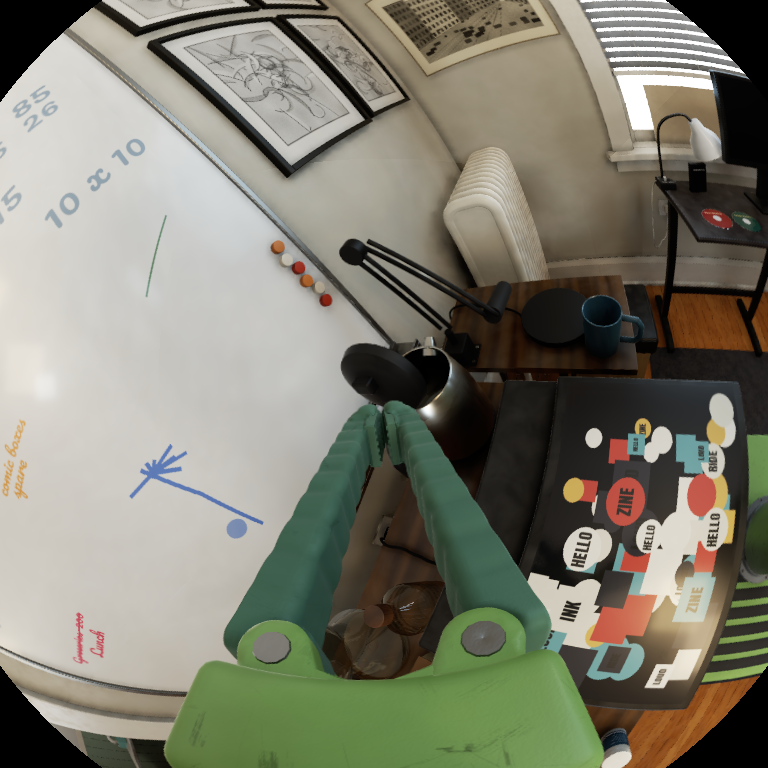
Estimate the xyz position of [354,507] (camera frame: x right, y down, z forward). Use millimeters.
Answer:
(-15, 62, 135)

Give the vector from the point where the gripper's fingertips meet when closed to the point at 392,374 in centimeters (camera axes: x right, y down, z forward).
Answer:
(1.0, -4.7, 10.1)

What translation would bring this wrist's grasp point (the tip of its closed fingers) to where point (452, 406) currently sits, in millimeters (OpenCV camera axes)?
(100, -4, 179)

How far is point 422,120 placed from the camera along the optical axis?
32.97 inches

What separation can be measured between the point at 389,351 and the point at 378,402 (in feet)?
0.282

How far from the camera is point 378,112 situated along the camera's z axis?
610mm

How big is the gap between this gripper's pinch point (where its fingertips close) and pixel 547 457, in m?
0.210

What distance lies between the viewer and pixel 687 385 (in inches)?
8.25

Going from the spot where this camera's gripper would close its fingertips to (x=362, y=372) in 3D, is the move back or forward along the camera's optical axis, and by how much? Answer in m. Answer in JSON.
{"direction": "forward", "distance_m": 0.116}

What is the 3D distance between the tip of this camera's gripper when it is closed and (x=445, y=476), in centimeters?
11.6

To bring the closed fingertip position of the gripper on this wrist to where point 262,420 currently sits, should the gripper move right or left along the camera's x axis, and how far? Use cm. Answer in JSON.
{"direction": "left", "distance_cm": 20.1}

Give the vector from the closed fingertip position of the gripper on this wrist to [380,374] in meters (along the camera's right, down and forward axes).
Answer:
(-0.004, -0.048, 0.105)

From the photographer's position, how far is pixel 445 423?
1.381 feet

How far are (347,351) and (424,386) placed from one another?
0.345 ft

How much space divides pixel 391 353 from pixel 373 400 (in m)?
0.086

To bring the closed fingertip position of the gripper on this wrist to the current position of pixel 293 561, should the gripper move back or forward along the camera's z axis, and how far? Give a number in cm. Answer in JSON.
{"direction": "back", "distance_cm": 15.6}

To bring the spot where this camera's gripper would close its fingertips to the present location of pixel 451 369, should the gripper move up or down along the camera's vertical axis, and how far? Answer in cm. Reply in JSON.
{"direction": "up", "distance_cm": 5.7}

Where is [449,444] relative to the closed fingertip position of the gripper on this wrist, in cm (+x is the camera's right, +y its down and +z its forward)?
(10.8, 6.3, 22.7)

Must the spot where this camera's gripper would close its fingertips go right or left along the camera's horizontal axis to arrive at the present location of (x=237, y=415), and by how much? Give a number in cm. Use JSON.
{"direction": "left", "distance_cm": 23.1}

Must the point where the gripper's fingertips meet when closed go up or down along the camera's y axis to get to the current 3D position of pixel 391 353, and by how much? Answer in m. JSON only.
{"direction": "up", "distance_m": 0.071}
